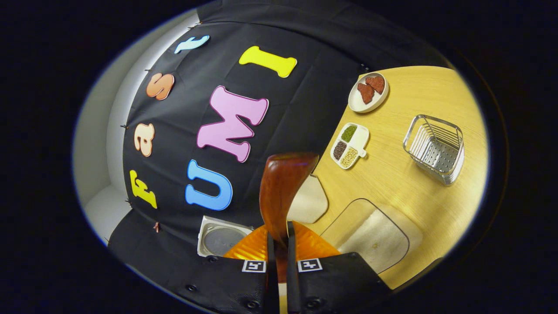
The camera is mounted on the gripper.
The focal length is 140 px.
Distance to the surface at (189, 220) exceeds distance to the surface at (389, 166) by how much?
Approximately 18.1 inches.

what depth is the surface at (192, 252) at
25.0 inches.

How much distance separates the camera from the surface at (162, 172)?
Close to 26.8 inches.

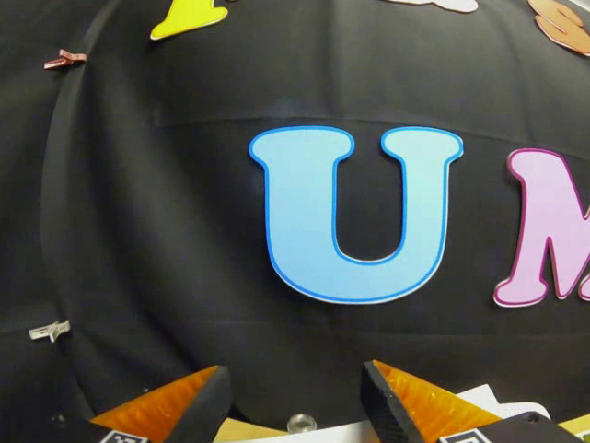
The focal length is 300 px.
what depth is the surface at (63, 267) at
19.5 inches.

How much distance separates the camera from the surface at (448, 165)?
Close to 15.4 inches.

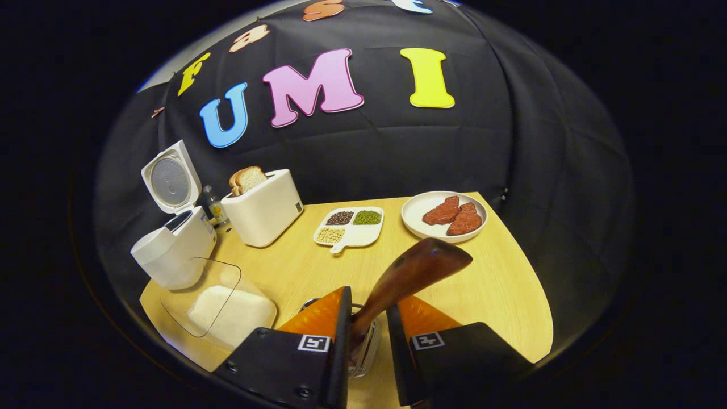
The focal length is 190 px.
what depth is the surface at (238, 144) at
23.8 inches.

How much distance separates the camera from the surface at (255, 106)?
Close to 20.3 inches.

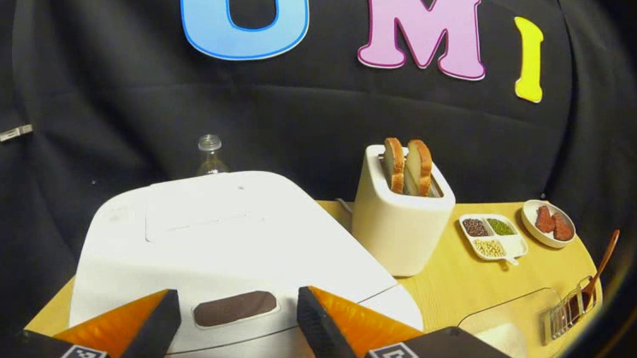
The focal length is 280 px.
what depth is the surface at (120, 119) at
20.3 inches.

How much distance separates the camera from the surface at (369, 44)?
Close to 20.6 inches.

